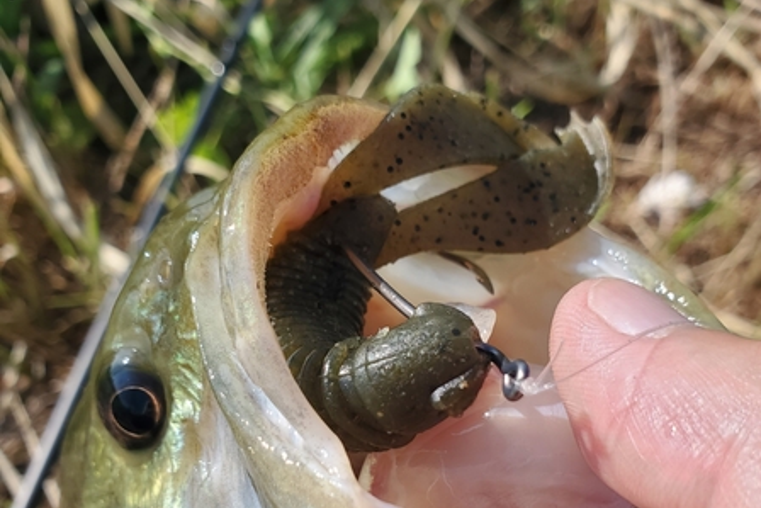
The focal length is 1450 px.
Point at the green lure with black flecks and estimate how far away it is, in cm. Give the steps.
Position in the image: (381, 235)
Endpoints: (316, 408), (510, 116)
Apparent size = sqrt((510 - 316)**2 + (408 - 116)**2) = 351 px
Actual size ~ 4.1 cm
Depth = focal length * actual size / apparent size = 1450 * 4.1 / 351 = 16.9 cm
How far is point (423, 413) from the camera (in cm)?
15.4
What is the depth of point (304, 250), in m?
0.169
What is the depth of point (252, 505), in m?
0.160
